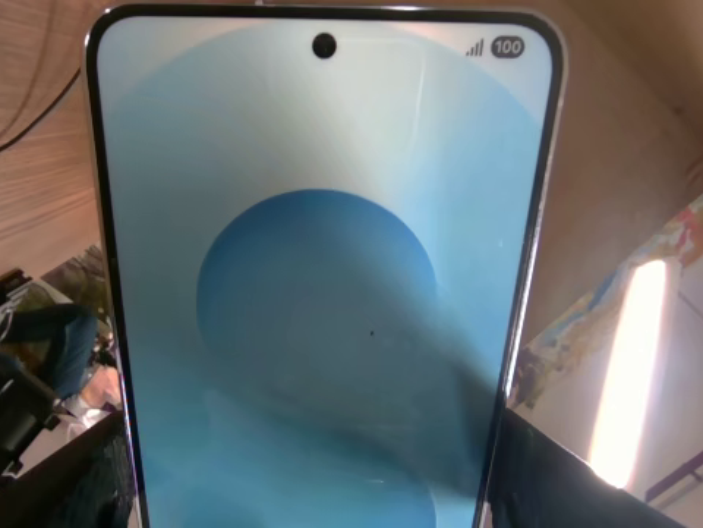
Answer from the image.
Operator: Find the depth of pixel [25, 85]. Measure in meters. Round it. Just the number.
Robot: 0.32
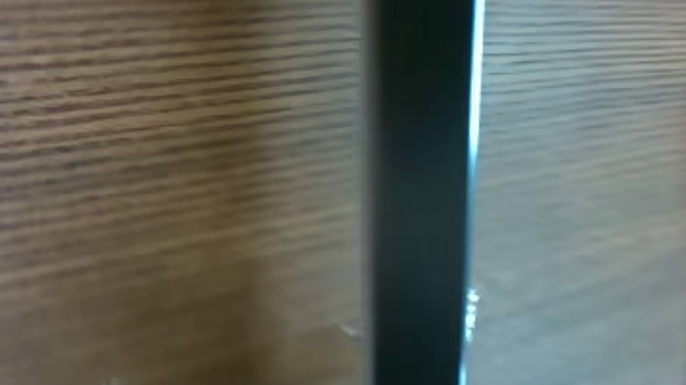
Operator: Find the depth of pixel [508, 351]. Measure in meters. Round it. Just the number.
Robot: 0.18
